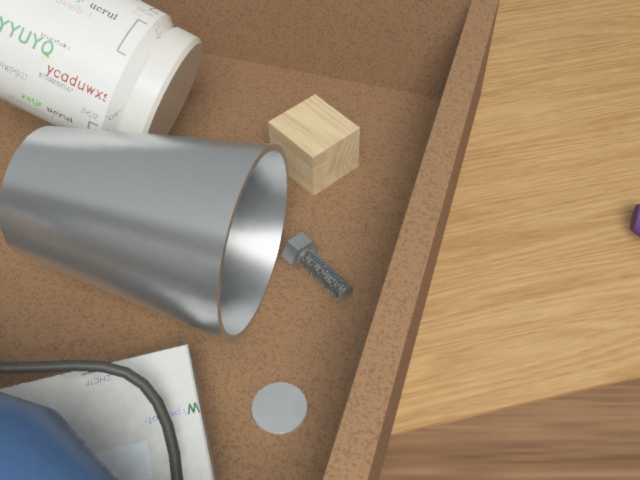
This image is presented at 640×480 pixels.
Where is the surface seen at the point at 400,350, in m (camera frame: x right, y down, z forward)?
(0.028, 0.039, 0.270)

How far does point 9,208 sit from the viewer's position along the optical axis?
0.325 metres

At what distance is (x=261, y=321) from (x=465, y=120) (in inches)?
5.23

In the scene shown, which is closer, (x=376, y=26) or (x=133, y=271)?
(x=133, y=271)

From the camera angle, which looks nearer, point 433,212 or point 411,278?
point 411,278

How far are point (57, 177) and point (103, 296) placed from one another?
76mm

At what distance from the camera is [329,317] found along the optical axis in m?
0.364

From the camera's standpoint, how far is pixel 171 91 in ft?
1.206

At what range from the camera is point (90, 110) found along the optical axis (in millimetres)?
354

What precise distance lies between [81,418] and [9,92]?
0.530 feet

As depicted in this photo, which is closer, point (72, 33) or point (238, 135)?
point (72, 33)

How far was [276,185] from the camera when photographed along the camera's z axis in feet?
1.200

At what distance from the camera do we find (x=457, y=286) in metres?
0.379

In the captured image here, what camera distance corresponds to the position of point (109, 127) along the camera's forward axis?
1.185 ft

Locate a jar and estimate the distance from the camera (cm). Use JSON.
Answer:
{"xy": [96, 63], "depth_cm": 34.6}

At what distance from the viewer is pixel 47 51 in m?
0.345

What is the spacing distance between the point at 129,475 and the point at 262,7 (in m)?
0.280

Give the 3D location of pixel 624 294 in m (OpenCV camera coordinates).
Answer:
(0.149, 0.027, 0.375)

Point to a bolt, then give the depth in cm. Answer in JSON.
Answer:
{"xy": [315, 265], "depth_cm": 36.9}
